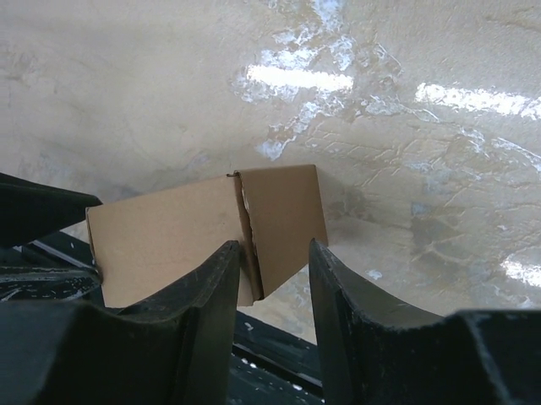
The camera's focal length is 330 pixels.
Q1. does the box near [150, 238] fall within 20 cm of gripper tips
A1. yes

